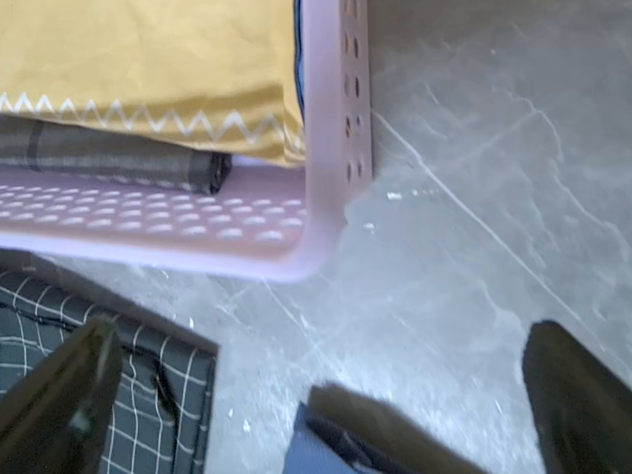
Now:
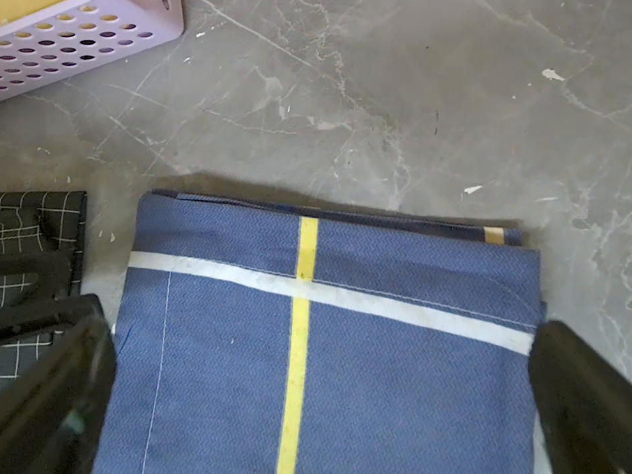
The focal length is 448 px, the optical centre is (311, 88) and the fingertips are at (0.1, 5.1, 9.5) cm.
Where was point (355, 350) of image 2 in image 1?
out of view
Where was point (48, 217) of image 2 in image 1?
[168, 377]
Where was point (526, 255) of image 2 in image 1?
out of view
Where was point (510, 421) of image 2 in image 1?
out of view
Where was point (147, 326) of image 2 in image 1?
out of view
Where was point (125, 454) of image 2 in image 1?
out of view
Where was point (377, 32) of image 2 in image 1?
out of view
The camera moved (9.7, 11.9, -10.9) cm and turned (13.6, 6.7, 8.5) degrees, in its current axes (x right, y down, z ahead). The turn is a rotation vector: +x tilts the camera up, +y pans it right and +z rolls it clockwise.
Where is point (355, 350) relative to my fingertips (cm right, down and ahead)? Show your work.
Match in image 1: out of view, so can't triangulate
Estimated depth ≈ 22.0 cm
Right of the camera ≈ 2.1 cm
Down from the camera ≈ 12.0 cm
From the fingertips = (right, down, depth) − fingertips = (2.1, 12.0, 22.0) − (0.1, 5.1, 9.5) = (2.0, 6.9, 12.5) cm
Is that point where the fingertips would close? no
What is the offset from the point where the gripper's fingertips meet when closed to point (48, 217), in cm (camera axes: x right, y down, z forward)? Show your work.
Match in image 1: (168, 377)
Lens distortion: small
Corrected for the turn = (168, 377) rotated by (-13.6, -6.7, -8.5) degrees = (134, 609)
Disparity in y = 609 − 217 = 392 px
Pixels from centre = 609 − 88 = 521 px
Depth = (focal length × move down − pixels from centre × move ahead) / disparity = (448 × 11.9 − 521 × (-10.9)) / 392 = (5331.2 − (-5678.9)) / 392 = 11010.1 / 392 = 28.1 cm
Right of the camera ≈ -16.6 cm
Down from the camera ≈ 7.6 cm
From the fingertips = (right, down, depth) − fingertips = (-16.6, 7.6, 28.1) − (0.1, 5.1, 9.5) = (-16.7, 2.5, 18.6) cm
Is that point where the fingertips would close? no
